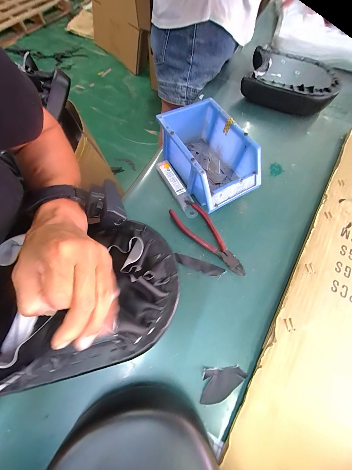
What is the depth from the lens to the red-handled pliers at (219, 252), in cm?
29.8
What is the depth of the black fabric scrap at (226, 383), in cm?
22.7
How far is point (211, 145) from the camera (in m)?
0.28
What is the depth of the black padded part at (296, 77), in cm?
44.3
